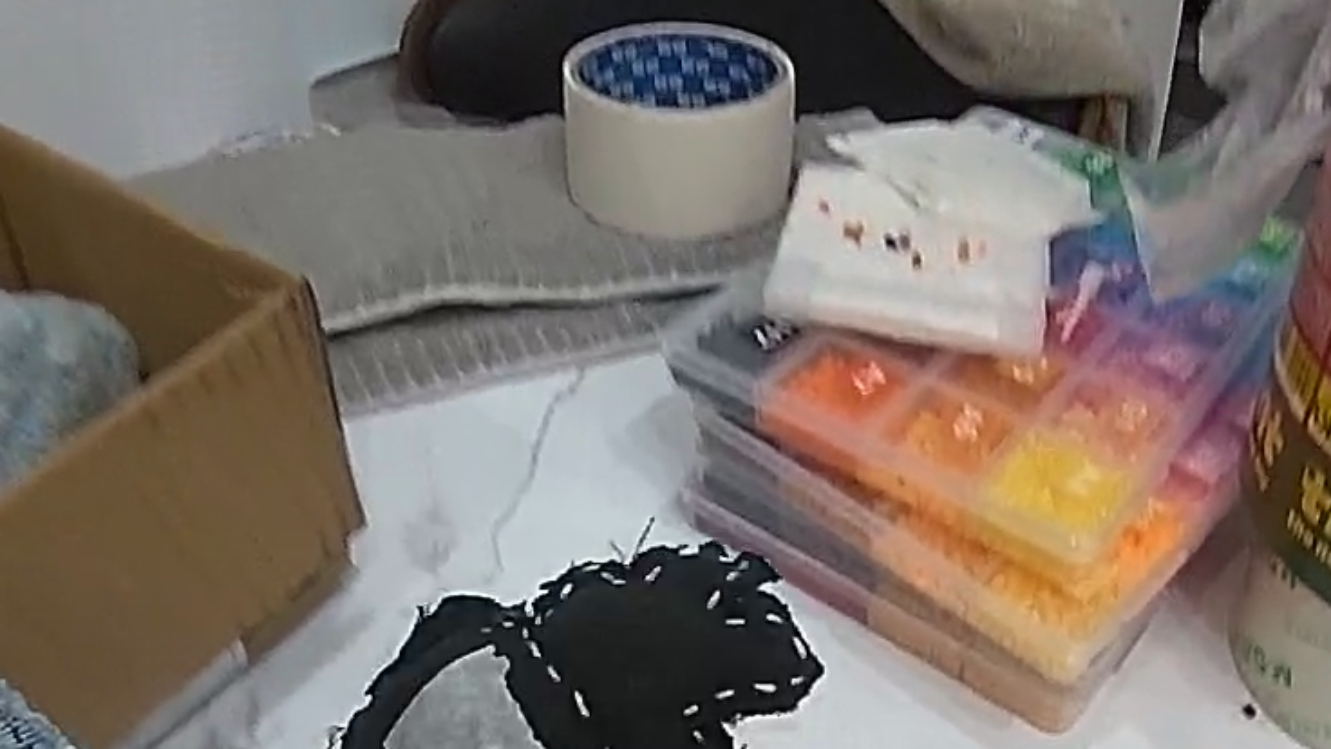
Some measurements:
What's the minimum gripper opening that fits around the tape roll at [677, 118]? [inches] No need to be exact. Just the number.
3
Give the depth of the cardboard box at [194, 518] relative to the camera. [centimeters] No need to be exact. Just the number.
30
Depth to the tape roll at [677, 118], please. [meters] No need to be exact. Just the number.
0.45
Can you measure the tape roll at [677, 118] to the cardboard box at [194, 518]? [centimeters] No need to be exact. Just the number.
24
